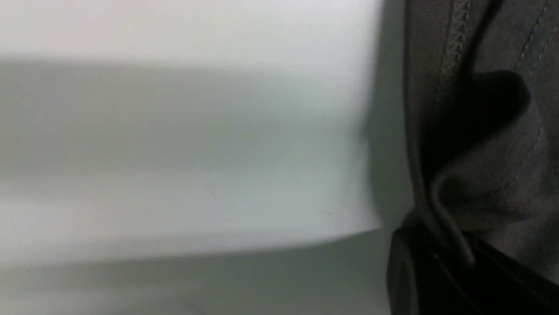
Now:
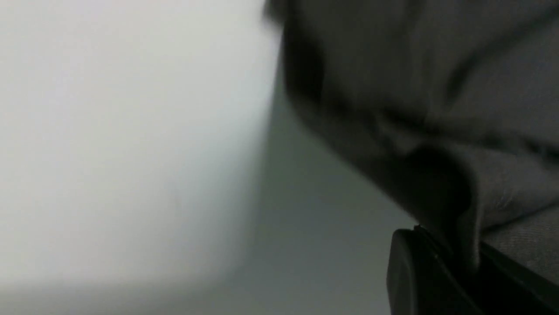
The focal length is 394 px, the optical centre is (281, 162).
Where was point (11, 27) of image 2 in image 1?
out of view
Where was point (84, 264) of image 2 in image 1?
out of view
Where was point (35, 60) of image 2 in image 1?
out of view
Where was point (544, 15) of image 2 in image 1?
out of view
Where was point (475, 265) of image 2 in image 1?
on the gripper
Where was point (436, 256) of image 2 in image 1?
on the gripper
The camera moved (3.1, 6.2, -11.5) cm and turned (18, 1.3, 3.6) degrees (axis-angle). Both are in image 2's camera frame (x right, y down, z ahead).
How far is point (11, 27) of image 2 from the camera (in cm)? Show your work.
Same point in image 1: out of view, so can't triangulate
Estimated depth ~ 18.8 cm
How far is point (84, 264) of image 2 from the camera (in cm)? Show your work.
Same point in image 1: out of view, so can't triangulate
Estimated depth ~ 20.1 cm
